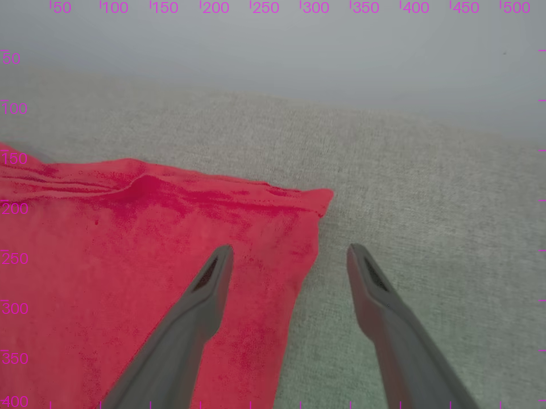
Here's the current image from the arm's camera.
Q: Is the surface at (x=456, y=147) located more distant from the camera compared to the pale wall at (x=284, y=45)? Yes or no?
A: No
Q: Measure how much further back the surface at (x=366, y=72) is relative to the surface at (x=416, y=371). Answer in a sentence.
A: With the surface at (x=416, y=371) set to zero depth, the surface at (x=366, y=72) sits at 10.5 inches.
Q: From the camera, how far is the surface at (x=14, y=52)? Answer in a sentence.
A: The distance between the lens and the surface at (x=14, y=52) is 16.5 inches.
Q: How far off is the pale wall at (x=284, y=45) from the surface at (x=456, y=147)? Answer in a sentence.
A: The straight-line distance between the surface at (x=456, y=147) and the pale wall at (x=284, y=45) is 8.9 inches.
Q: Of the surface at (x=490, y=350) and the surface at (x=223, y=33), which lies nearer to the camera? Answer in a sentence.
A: Between the surface at (x=223, y=33) and the surface at (x=490, y=350), the nearer to the camera turns out to be the surface at (x=490, y=350).
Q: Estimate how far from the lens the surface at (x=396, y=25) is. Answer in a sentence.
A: The range from the camera to the surface at (x=396, y=25) is 10.6 inches.
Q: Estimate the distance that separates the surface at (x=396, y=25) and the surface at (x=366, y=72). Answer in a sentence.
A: Taking depth into account, the surface at (x=396, y=25) and the surface at (x=366, y=72) are 2.4 inches apart.
